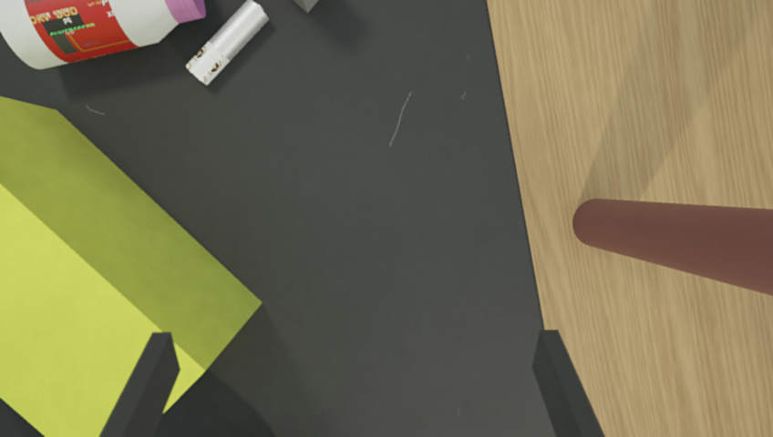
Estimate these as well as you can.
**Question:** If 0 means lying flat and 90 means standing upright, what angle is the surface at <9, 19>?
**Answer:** Approx. 13°

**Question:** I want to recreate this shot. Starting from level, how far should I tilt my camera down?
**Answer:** Approx. 85°

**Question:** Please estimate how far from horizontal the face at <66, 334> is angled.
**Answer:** Approx. 0°

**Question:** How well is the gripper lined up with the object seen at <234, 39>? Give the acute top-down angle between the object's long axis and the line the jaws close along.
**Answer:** Approx. 46°

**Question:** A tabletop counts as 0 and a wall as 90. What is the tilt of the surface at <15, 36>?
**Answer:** Approx. 33°

